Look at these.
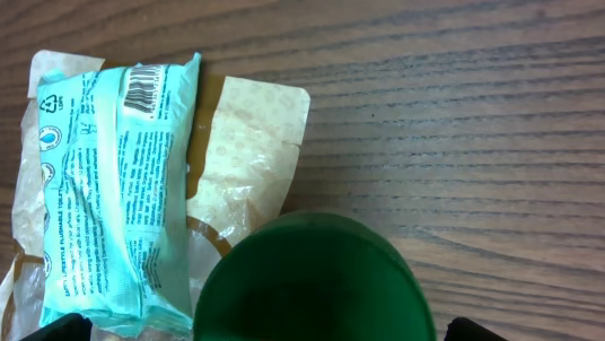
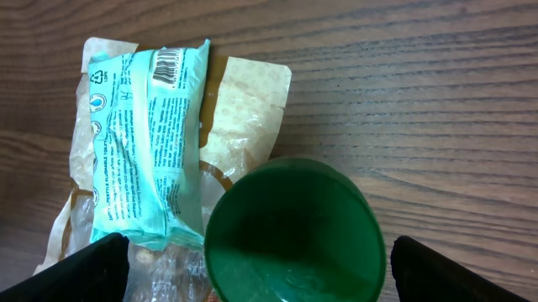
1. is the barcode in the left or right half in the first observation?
left
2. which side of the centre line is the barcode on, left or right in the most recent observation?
left
